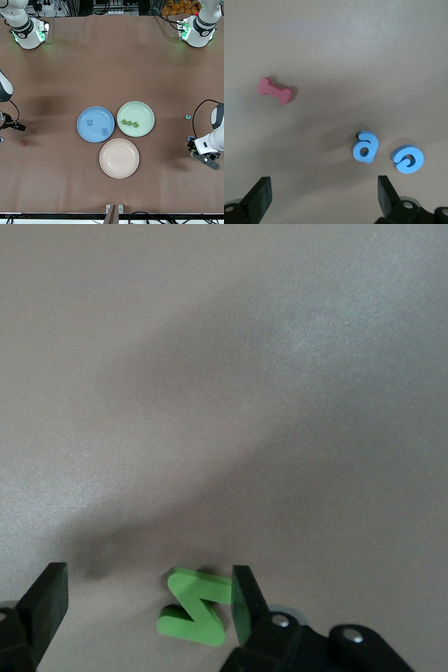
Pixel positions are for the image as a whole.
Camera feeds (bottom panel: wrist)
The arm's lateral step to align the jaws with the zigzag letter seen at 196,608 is 2.2 cm to the right.
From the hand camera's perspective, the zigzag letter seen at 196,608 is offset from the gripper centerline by 1.0 cm down.
